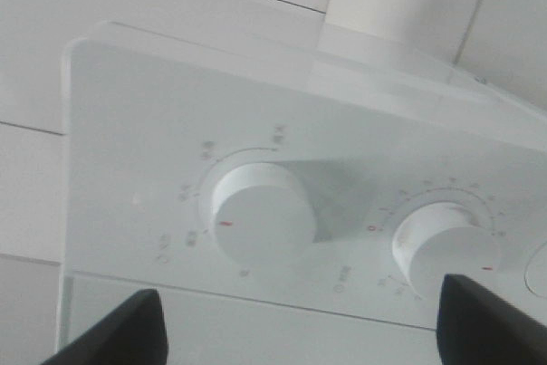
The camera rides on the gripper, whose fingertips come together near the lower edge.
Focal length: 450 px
If we only count the gripper's forward direction, how far is the round button at (263, 222) from the fingertips (cm)? -> around 4.9 cm
Give the vertical distance between the gripper's pointing direction and the round button at (263, 222) in the hand-mounted camera view. Report lengths in cm. -> up by 1.4 cm
In which lateral direction, left or right, does the round button at (263, 222) sit relative to the gripper? -> left
